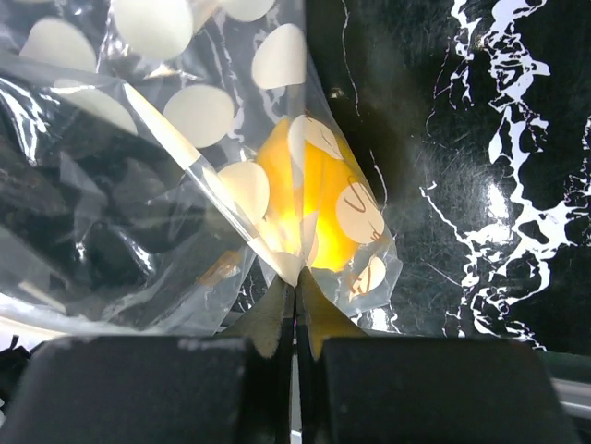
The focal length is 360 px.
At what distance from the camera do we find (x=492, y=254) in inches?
8.86

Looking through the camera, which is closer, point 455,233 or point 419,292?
point 455,233

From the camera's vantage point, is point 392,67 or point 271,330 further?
point 392,67

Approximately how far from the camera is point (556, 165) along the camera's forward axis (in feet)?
0.619

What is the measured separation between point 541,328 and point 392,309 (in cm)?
9.7

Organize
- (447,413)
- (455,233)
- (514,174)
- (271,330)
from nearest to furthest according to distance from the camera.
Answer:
(447,413) < (271,330) < (514,174) < (455,233)

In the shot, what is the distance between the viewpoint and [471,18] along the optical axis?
17.7cm

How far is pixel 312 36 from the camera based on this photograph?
0.704 ft

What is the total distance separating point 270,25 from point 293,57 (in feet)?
0.080

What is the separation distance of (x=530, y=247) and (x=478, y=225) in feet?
0.103

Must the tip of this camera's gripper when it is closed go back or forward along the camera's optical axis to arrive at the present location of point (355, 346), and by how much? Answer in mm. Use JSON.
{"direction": "back", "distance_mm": 116}

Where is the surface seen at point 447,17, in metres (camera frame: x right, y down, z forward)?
(0.075, -0.105, 0.181)

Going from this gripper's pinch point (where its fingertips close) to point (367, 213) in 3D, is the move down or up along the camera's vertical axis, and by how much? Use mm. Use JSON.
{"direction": "up", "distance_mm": 26}

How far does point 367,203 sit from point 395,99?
64mm

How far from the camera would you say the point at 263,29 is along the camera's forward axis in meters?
0.221

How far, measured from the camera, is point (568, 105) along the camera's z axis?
17.5cm

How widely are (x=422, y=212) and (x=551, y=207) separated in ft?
0.229

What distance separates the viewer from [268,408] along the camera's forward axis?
54 mm

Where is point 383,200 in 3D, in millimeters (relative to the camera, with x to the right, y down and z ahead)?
(56, -17, 242)

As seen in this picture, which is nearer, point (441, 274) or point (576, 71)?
point (576, 71)

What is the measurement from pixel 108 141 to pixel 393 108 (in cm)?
17.1

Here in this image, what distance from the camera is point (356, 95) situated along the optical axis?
0.718ft

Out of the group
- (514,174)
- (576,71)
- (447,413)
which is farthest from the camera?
(514,174)

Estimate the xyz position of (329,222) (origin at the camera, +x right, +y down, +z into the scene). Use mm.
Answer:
(16, -2, 191)

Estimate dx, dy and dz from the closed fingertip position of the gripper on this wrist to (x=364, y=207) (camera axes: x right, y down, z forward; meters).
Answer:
(0.038, -0.030, 0.052)

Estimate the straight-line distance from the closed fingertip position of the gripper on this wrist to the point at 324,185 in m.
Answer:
0.061

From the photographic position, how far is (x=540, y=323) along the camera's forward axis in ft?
0.757
